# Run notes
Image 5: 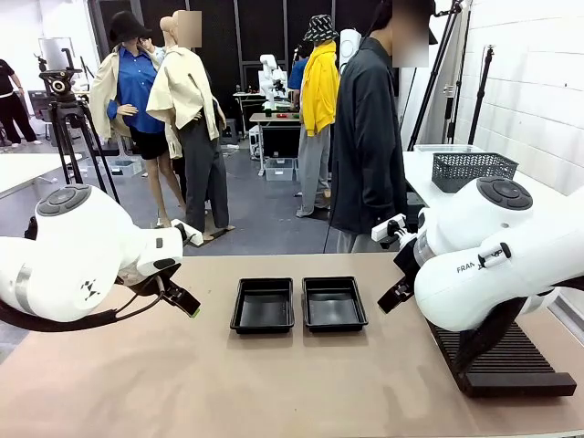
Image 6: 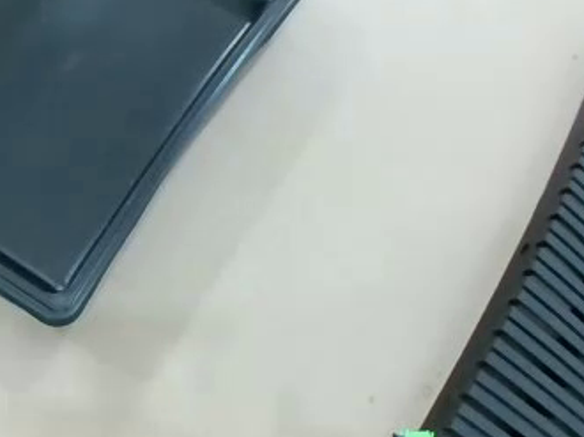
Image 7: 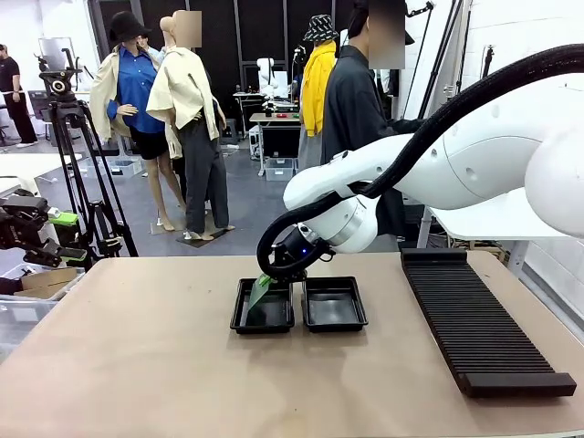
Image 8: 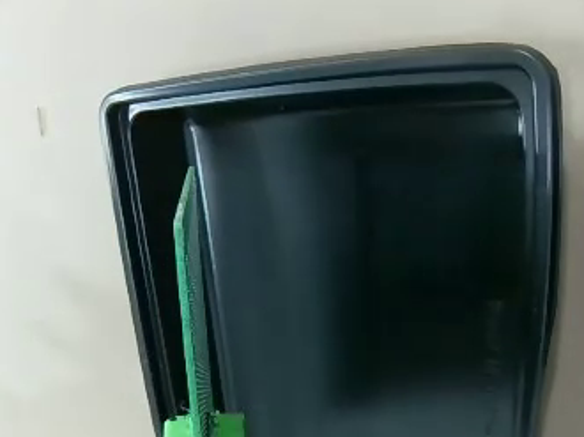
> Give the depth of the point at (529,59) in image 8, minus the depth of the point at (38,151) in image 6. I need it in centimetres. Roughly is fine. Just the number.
-12
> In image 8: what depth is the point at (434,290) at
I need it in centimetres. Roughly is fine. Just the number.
18
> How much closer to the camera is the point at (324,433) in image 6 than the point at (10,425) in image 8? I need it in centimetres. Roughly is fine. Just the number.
11
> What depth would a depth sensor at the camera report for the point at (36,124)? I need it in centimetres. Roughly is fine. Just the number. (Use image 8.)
27
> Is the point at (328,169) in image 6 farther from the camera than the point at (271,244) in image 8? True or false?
true
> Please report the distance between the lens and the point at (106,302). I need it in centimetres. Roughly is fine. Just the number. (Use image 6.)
24
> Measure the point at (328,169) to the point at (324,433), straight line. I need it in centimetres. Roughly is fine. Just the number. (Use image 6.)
11
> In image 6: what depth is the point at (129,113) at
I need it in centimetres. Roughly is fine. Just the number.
26
